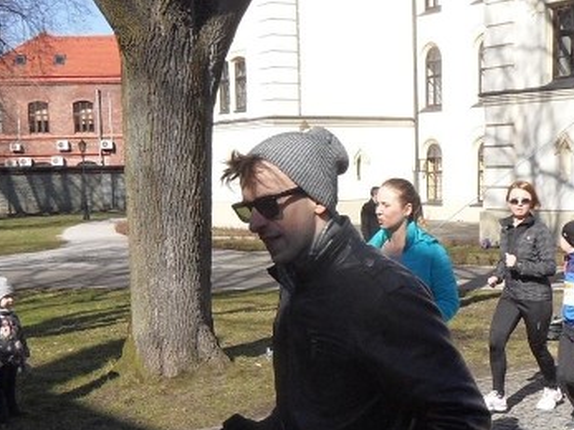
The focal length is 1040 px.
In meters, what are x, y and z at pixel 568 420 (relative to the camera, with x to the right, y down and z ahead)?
(2.20, 1.60, 7.87)

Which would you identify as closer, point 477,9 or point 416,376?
point 416,376

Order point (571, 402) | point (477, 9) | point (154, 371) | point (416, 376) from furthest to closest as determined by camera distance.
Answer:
point (477, 9)
point (154, 371)
point (571, 402)
point (416, 376)

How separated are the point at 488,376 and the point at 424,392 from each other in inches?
300

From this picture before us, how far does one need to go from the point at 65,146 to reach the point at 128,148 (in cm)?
6573

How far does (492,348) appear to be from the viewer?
7984 mm

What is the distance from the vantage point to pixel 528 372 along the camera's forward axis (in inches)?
391

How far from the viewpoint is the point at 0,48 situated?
90.1ft

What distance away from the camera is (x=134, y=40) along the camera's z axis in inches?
352

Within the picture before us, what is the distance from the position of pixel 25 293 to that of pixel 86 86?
187ft

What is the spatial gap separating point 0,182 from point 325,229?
53.0m

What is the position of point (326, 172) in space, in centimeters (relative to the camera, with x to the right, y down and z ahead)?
(10, -10, 264)

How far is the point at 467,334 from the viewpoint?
12.0 m

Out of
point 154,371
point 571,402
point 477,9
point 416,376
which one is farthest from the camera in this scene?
point 477,9

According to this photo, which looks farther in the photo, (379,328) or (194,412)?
(194,412)

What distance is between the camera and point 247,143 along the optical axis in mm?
34062

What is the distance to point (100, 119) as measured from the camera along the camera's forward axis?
74.2 metres

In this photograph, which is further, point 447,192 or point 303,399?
point 447,192

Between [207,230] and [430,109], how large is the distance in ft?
83.5

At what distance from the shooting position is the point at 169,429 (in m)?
8.04

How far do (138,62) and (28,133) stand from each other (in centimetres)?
6696

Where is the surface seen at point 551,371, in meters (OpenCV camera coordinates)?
(2.17, 1.28, 8.33)

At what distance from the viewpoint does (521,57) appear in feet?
83.9
